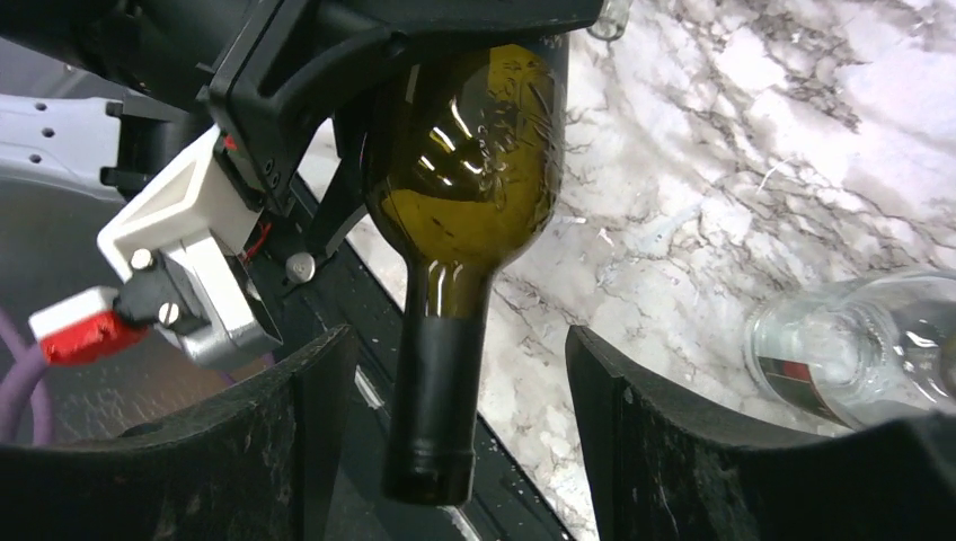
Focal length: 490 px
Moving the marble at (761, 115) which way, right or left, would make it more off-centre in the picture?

right

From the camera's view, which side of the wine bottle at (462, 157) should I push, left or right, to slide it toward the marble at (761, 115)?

left

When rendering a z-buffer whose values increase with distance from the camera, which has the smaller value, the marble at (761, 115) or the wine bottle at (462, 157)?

the wine bottle

